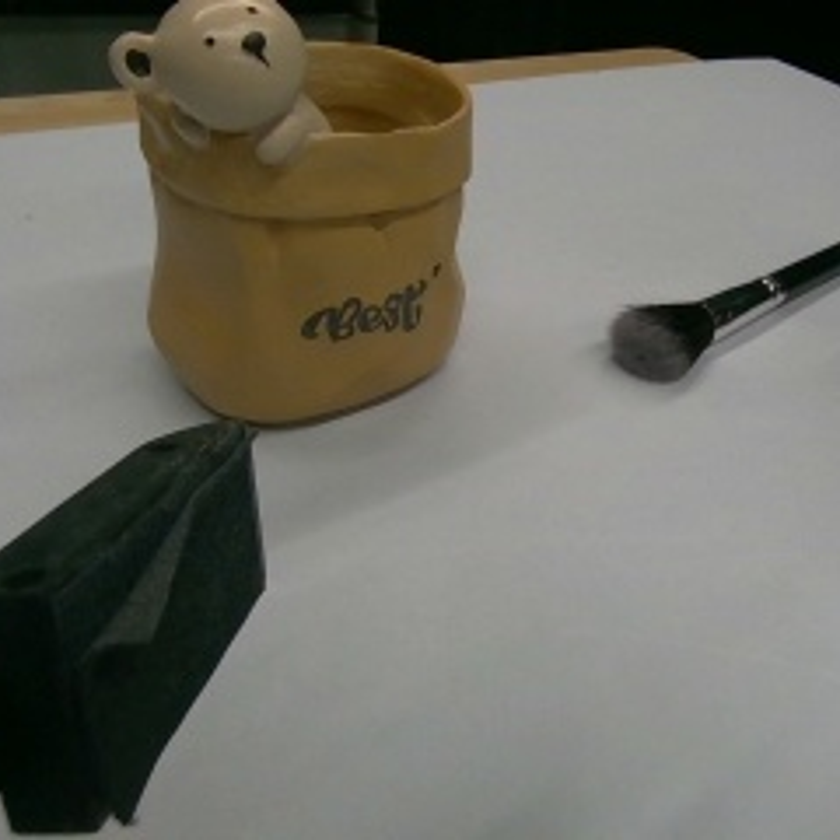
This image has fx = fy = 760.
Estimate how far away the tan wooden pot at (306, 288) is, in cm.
18.2
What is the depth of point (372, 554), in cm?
17.5
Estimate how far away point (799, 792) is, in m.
0.146
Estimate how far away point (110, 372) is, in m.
0.209
